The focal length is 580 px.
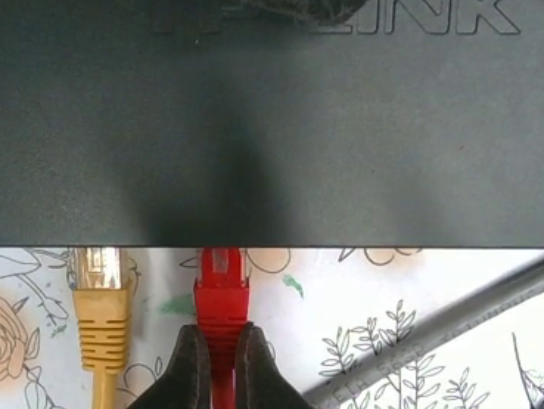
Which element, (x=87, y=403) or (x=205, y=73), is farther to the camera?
(x=87, y=403)

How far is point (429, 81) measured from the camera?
0.404 ft

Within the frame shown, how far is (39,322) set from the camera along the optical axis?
15.1 cm

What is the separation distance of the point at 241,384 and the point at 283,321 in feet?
0.18

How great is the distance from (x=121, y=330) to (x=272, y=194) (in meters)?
0.05

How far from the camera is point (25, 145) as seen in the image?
0.12 metres

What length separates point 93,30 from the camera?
0.12m

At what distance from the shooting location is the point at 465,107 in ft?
0.41

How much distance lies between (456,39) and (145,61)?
6.3cm

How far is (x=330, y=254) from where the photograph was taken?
153 millimetres

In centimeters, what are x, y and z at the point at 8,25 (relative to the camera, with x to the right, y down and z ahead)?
(-5.3, -3.6, 11.6)

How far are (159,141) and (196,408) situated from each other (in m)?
0.06

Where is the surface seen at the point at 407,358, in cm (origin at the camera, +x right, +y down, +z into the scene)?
(3.7, 4.2, 15.8)

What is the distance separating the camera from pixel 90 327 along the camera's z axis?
14.1 centimetres

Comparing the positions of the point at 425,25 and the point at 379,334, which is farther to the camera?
the point at 379,334

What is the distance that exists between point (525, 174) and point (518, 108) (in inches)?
0.55

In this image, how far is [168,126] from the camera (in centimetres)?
12.1

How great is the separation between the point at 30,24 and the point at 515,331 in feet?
0.46

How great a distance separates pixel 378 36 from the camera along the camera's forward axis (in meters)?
0.12

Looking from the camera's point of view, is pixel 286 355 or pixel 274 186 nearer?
pixel 274 186

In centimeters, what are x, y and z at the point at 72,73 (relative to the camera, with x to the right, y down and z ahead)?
(-4.1, -2.7, 11.8)
